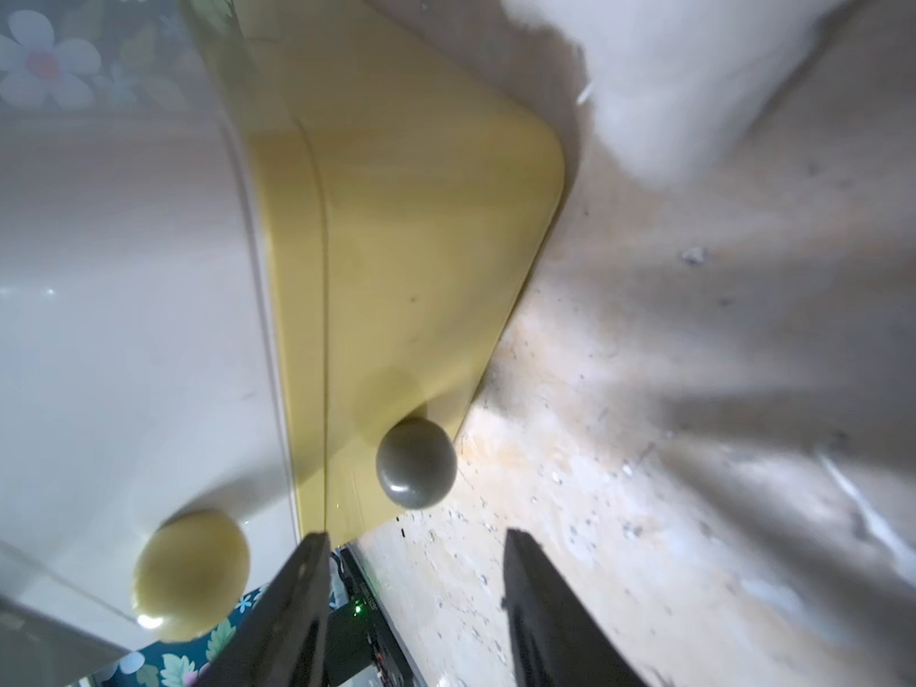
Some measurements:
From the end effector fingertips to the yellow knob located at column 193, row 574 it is 5.7 centimeters.
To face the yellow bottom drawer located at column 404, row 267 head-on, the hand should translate 0.1 centimeters left and 6.4 centimeters up.
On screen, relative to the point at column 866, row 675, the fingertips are higher.
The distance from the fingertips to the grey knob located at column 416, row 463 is 2.8 centimeters.
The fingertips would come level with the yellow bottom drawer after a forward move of 1.5 centimeters.
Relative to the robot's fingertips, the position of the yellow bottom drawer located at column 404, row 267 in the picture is higher.
